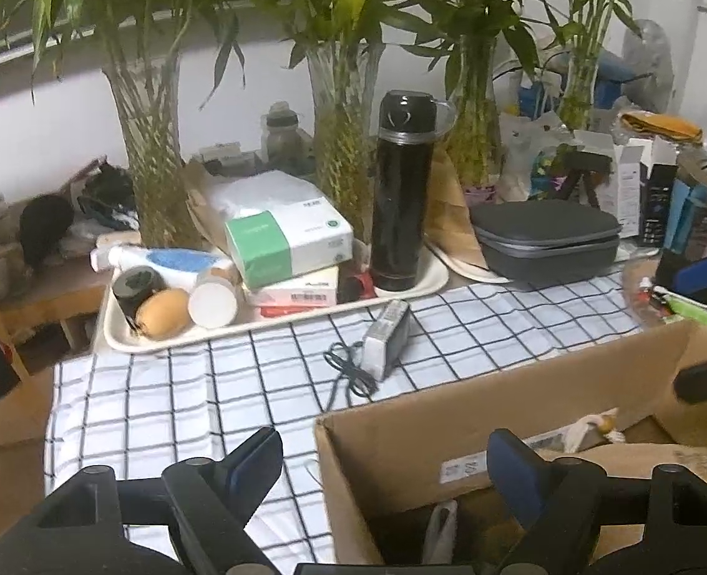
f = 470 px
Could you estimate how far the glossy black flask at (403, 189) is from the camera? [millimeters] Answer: 512mm.
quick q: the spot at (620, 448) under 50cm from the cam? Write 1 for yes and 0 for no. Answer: 1
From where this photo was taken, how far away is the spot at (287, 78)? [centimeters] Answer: 104.0cm.
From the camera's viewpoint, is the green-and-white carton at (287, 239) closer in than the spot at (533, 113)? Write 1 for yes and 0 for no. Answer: 1
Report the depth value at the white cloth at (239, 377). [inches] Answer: 17.4in.
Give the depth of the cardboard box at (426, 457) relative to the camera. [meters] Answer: 0.214m.
